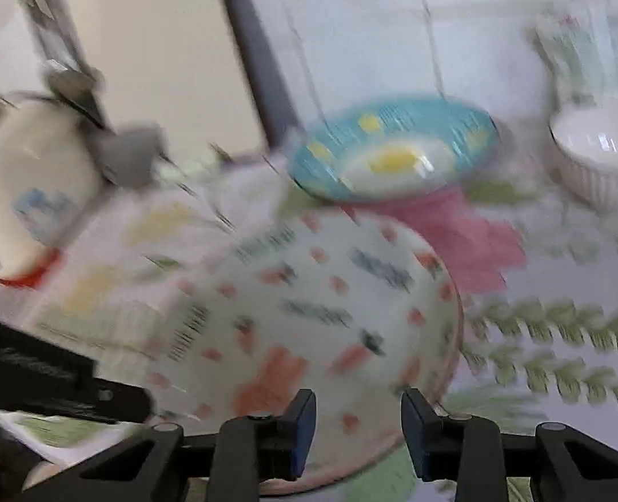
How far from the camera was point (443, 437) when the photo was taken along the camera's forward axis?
0.09 meters

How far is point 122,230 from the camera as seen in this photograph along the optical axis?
530 mm

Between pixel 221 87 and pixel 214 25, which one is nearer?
pixel 214 25

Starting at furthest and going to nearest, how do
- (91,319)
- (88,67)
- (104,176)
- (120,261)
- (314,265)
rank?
1. (104,176)
2. (88,67)
3. (120,261)
4. (91,319)
5. (314,265)

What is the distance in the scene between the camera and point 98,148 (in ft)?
2.01

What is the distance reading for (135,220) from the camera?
0.53 m

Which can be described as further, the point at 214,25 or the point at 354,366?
the point at 214,25

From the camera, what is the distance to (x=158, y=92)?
0.52 meters

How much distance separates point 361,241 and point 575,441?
224 mm

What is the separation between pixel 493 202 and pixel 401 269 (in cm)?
13.2

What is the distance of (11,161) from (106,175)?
0.18 meters

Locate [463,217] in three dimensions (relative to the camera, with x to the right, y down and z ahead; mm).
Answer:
(124, -29, 329)

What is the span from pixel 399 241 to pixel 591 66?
10.62 inches

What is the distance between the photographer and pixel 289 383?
24.4 centimetres

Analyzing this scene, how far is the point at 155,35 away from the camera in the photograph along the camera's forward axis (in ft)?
1.53

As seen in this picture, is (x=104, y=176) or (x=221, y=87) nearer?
(x=221, y=87)

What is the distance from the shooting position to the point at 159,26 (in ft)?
1.50

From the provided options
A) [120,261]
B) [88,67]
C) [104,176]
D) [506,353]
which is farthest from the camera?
[104,176]

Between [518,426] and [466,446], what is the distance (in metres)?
0.15

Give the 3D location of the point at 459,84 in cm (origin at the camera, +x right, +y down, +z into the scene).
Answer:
(16.0, -18.8, 42.6)

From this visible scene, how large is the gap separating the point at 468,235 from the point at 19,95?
2.360 feet

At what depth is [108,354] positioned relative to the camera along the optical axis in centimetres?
35.5

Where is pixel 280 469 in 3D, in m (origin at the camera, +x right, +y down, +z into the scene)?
(-0.008, 0.050, 0.090)
